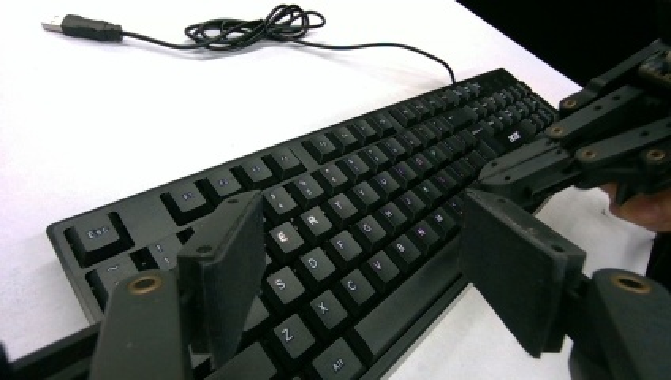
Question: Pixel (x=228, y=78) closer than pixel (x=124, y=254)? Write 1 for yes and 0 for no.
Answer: 0

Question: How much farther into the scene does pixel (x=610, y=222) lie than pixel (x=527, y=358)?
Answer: About 10.9 centimetres

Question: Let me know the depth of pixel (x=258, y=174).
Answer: About 18.0 centimetres

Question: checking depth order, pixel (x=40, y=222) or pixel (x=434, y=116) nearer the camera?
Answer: Pixel (x=40, y=222)

